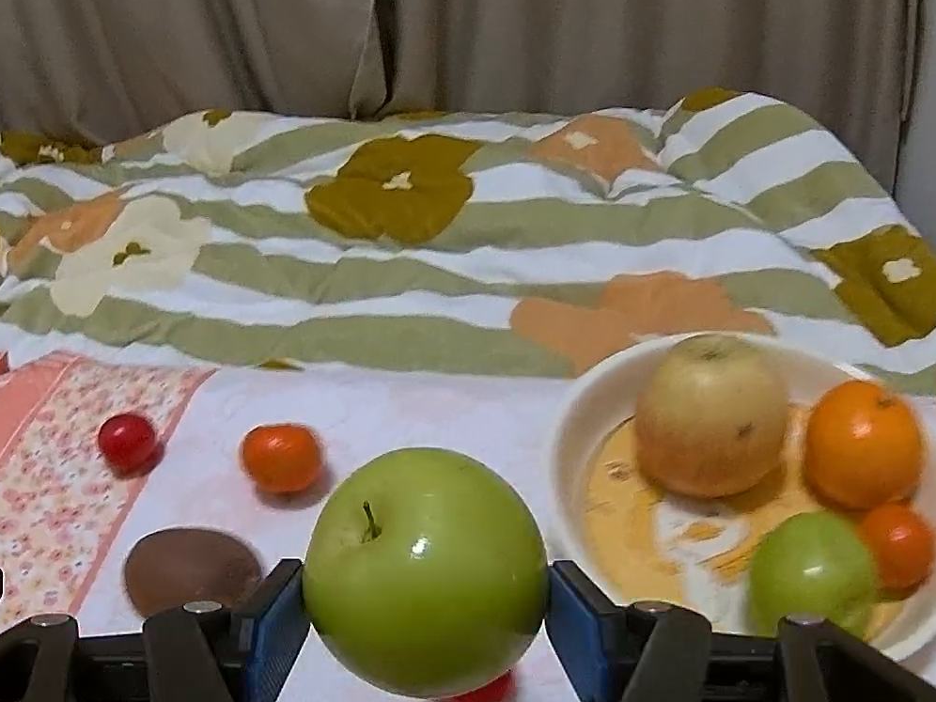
Next, the distance between the small red fruit located at <127, 438> and the white bowl located at <601, 400>. Give it in centimeters.

23.9 centimeters

Not the length, the width: how wide is the green apple located at <424, 569> in centimeters?

4.5 centimeters

Which is further off, the white bowl or the green apple located at <424, 569>?

The white bowl

How far back from the lens is the small red fruit located at <127, 438> in centimeters?

34.3 centimeters

